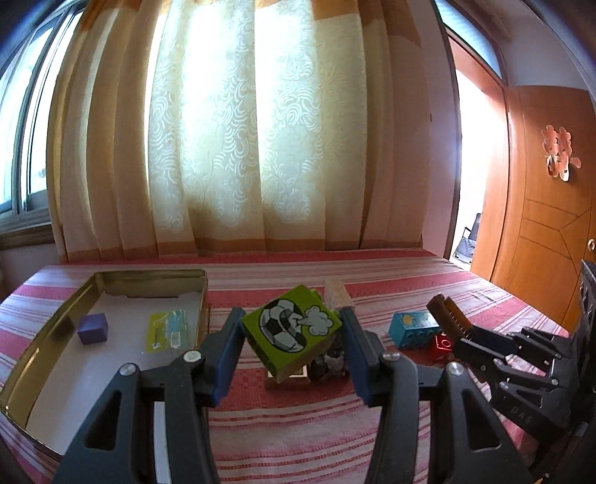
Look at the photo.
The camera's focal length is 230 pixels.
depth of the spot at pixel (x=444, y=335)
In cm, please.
22.6 cm.

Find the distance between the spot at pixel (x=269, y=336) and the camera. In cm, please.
9.6 cm.

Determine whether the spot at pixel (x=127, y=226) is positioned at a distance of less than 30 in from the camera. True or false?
True.

